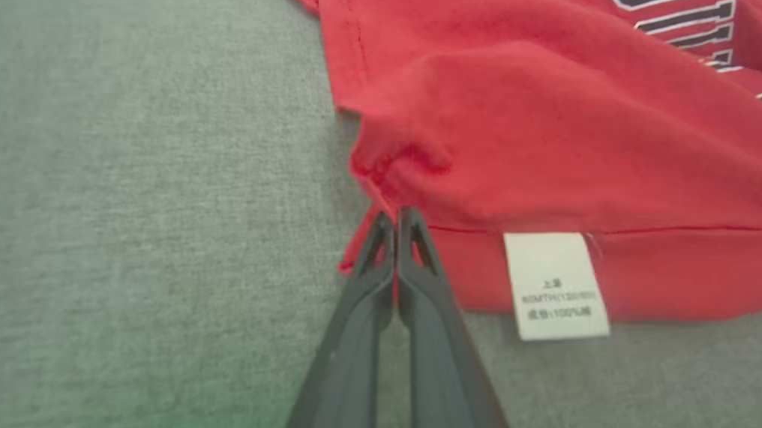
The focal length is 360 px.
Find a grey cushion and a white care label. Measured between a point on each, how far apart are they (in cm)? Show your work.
Grey cushion: at (139, 203), depth ≈ 10.4 cm
White care label: at (559, 302), depth ≈ 10.6 cm
Offset across the image ≈ 12.8 cm
Depth offset = 10.6 - 10.4 = 0.2 cm
Straight-line distance = √(offset across the image² + depth offset²) = √(12.8² + 0.2²) = 12.8 cm
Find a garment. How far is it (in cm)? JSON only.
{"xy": [622, 103], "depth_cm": 14.0}
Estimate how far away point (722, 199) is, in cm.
14.3
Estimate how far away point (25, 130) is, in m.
0.110
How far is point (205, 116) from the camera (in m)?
0.127
